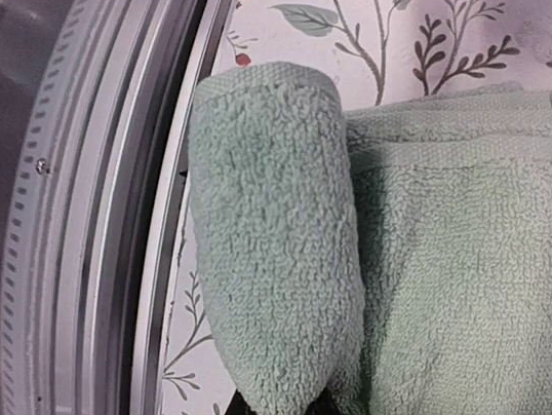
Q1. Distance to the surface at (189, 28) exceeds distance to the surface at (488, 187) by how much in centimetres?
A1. 9.7 cm.

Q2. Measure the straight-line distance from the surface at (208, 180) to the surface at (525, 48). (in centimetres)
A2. 11.5 cm.

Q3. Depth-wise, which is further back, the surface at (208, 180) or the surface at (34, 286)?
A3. The surface at (34, 286).

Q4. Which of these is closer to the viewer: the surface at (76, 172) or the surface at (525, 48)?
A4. The surface at (525, 48).

